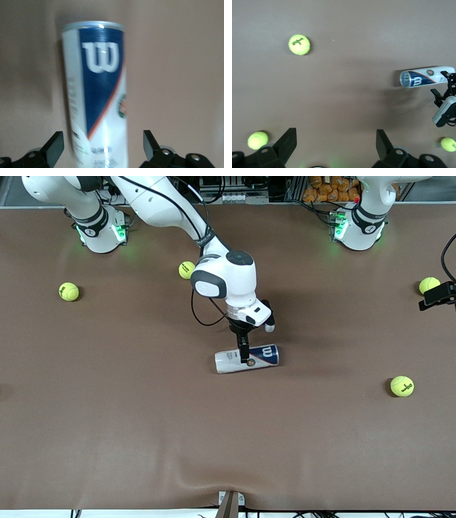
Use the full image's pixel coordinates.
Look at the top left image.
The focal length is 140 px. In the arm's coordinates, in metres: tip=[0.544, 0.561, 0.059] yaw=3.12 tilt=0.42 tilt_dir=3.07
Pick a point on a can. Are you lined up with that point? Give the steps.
Can: at (98, 105)
Spot straight below the gripper: (103, 133)
Offset right in the picture ~ -0.007 m
Offset up in the picture ~ 0.038 m
Picture right, in the arm's axes = (cos(yaw), sin(yaw)) = (cos(3.12), sin(3.12)) = (-1.000, 0.022)
Picture up, in the arm's axes = (-sin(yaw), cos(yaw)) = (-0.022, -1.000)
Move = offset right * picture right + offset up * picture up = -0.007 * (-1.000, 0.022) + 0.038 * (-0.022, -1.000) = (0.006, -0.038) m
Goal = tip + move = (0.544, 0.561) + (0.006, -0.038) = (0.550, 0.523) m
Distance to move = sqrt(0.006**2 + (-0.038)**2) = 0.038 m
Lined up (within 0.02 m)? 0.038 >= 0.02, so no
